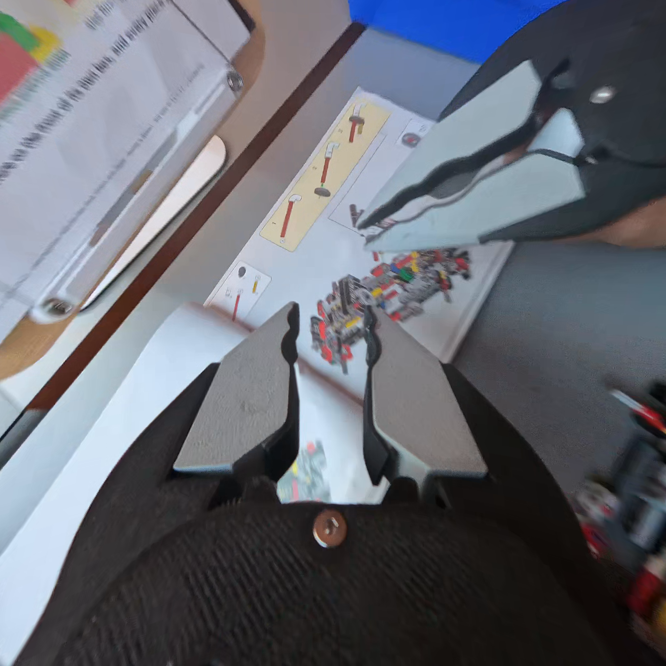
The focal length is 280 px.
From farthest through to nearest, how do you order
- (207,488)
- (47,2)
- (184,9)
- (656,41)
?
(184,9) > (47,2) > (656,41) > (207,488)

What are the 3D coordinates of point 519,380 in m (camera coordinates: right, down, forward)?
(0.134, 0.034, 0.201)

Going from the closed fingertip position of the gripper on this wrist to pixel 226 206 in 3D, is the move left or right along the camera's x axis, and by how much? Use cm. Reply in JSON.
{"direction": "left", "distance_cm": 10.0}

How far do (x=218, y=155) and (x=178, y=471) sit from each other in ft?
1.000

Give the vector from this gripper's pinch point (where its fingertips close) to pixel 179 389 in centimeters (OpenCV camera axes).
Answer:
(-11.7, 5.7, 6.0)

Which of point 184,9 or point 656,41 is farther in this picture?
point 184,9

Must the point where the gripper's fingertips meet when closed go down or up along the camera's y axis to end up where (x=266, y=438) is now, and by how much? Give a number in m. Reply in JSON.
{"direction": "down", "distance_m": 0.041}

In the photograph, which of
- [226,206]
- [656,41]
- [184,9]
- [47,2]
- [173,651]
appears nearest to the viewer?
[173,651]

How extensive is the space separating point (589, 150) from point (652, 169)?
2.2 cm

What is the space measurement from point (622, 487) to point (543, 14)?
0.823 feet

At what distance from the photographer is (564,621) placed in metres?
0.040

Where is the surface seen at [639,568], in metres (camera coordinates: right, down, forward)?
(0.185, 0.142, 0.169)

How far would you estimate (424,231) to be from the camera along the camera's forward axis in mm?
148

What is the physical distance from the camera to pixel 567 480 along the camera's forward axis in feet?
0.602

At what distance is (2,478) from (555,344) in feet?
1.433

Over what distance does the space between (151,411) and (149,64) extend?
0.230 m

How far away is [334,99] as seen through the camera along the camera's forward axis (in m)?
0.281

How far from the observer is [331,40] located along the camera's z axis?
302 millimetres

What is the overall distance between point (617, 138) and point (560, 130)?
0.091ft

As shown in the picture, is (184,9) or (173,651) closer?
(173,651)

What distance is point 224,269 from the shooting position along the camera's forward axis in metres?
0.247

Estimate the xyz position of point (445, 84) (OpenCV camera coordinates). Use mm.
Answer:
(109, -242, 272)

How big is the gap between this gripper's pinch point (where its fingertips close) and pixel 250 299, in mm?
107

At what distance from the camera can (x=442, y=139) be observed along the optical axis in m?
0.141

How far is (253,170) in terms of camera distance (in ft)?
0.887

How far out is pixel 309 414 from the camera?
0.623 feet
